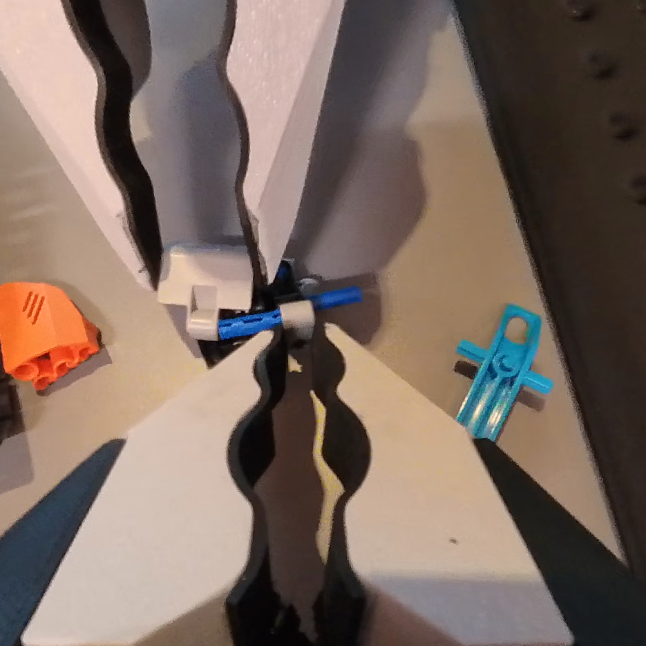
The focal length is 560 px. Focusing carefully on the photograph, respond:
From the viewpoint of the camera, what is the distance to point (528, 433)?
164 mm

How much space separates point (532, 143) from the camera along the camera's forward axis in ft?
0.60

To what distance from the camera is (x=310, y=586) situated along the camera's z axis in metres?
0.15

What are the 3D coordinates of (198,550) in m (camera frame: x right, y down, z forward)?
(-0.017, 0.031, 0.071)

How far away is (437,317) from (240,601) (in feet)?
0.42

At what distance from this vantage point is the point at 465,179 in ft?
0.65

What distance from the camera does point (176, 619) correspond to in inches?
2.41

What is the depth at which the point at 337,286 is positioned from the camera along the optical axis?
0.18m

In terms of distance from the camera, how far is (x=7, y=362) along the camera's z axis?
16.1cm

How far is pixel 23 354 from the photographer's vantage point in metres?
0.16

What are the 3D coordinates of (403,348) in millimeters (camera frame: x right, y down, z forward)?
(25, 10, 175)

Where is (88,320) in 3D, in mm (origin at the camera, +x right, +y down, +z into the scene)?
(-77, 1, 180)

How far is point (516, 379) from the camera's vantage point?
156 millimetres
